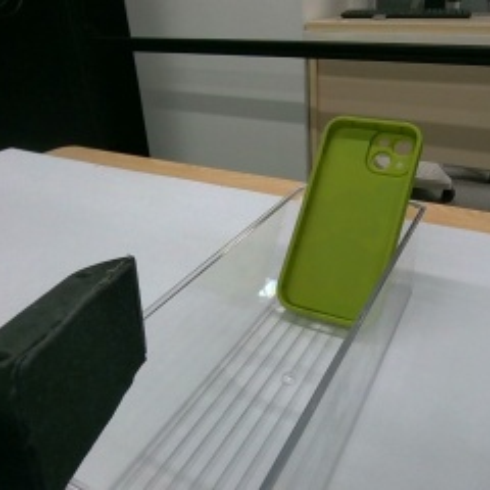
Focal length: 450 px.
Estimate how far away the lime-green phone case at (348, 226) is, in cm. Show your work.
True span ≈ 15.1 cm
Endpoints: (320, 317), (381, 120)
Span in the image = √((381 - 320)² + (317 - 120)²) = 206 px
Depth = focal length · true span / span in the image = 450 · 15.1 / 206 = 33.0 cm
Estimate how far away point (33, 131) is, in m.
1.466
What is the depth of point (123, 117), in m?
1.614
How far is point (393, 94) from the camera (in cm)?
142.2
